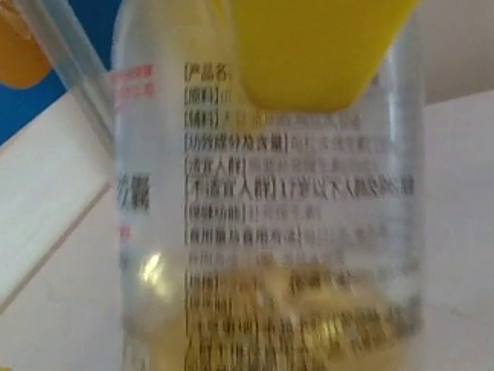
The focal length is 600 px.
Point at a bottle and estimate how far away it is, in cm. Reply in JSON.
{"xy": [270, 225], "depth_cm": 7.7}
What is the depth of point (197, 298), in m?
0.077
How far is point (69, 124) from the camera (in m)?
0.775
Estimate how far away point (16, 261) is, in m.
0.661
